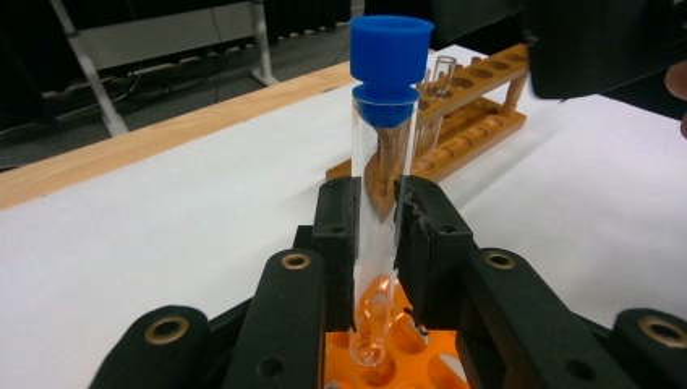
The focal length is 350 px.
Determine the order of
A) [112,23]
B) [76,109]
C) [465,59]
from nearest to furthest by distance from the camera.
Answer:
[465,59]
[112,23]
[76,109]

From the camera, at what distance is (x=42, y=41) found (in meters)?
1.584

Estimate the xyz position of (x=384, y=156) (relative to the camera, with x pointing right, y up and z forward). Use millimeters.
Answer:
(9, 8, 76)

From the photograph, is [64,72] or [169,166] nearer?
[169,166]

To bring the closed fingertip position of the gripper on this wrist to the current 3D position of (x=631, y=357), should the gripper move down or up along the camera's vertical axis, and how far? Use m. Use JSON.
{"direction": "down", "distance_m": 0.018}

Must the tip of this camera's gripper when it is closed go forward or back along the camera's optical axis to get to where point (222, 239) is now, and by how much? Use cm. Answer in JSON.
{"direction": "forward", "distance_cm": 16.3}

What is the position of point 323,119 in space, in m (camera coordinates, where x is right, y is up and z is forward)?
(-0.024, 0.089, 0.413)

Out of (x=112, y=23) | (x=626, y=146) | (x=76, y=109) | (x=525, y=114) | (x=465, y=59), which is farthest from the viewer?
(x=76, y=109)

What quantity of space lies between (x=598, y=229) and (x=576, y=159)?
0.332 feet

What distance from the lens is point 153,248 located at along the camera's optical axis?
26.8 cm

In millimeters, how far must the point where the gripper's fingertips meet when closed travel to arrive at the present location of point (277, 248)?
171

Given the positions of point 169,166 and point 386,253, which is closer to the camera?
point 386,253

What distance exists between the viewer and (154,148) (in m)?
0.399

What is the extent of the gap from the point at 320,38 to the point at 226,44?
2.140 feet

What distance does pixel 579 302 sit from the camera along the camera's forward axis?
0.787 feet

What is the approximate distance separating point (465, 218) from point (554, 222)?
7.5 centimetres

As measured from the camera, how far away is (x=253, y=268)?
256 millimetres

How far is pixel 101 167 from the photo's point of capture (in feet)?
1.215

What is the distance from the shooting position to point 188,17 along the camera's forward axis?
1.524m

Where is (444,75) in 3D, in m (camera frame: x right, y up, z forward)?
(0.079, 0.094, 0.275)

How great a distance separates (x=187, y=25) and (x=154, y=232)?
1.578m

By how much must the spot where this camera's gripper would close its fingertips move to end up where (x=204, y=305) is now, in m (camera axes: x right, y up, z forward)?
(-0.102, -0.066, 0.120)

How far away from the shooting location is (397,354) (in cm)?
16.2

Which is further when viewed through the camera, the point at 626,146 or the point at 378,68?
the point at 626,146

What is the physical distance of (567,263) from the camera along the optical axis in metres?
0.264

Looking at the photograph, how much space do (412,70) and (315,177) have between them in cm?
27.0

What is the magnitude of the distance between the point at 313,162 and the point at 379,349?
0.253 metres
